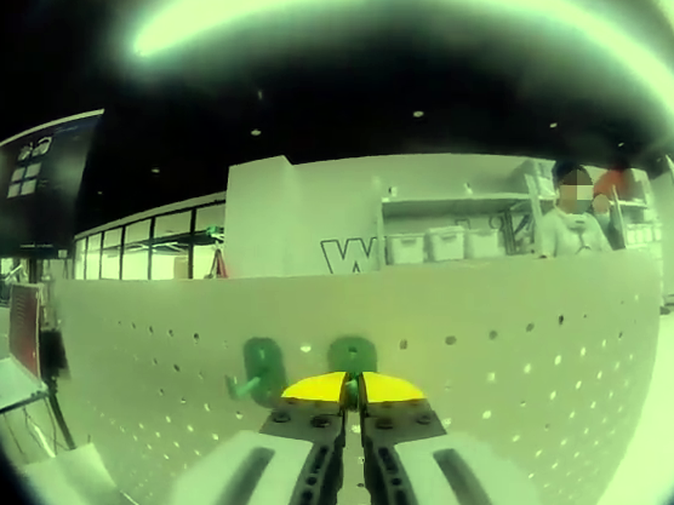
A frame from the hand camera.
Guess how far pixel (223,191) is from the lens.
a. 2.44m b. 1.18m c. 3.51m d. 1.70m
c

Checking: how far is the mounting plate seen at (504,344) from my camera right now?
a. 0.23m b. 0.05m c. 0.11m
c

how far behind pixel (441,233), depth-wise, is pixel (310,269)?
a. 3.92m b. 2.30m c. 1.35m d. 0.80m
d

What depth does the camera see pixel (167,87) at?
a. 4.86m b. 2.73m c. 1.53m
c

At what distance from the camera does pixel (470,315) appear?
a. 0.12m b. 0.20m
a

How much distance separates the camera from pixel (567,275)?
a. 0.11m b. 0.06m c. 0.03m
a

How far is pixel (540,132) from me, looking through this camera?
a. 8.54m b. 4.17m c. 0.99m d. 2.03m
d

